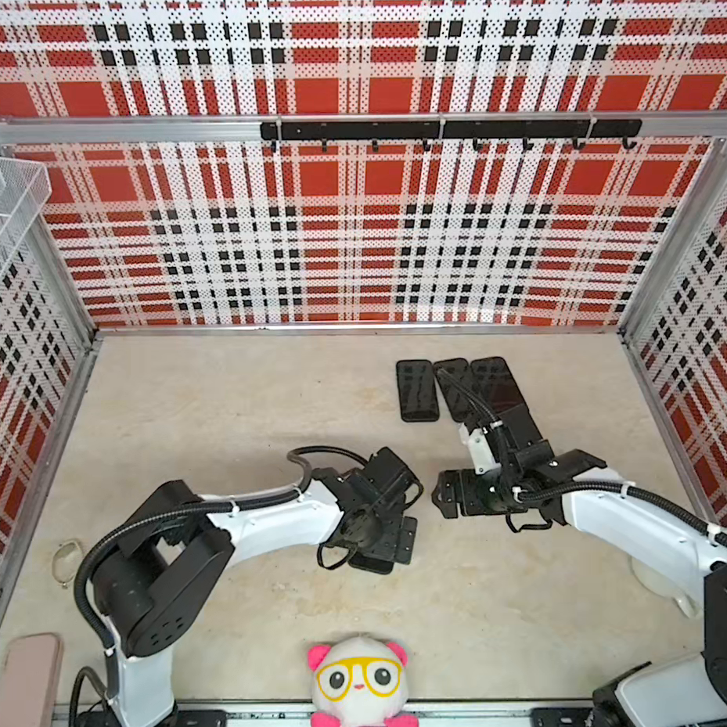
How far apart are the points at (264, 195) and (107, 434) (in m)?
0.53
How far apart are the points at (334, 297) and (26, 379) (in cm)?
62.4
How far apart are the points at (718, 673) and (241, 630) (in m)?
0.61
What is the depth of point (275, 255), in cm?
114.8
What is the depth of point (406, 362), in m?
1.15
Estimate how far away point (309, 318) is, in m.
1.28
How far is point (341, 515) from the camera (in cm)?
64.0
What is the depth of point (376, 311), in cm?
127.5
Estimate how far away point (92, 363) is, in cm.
118.8
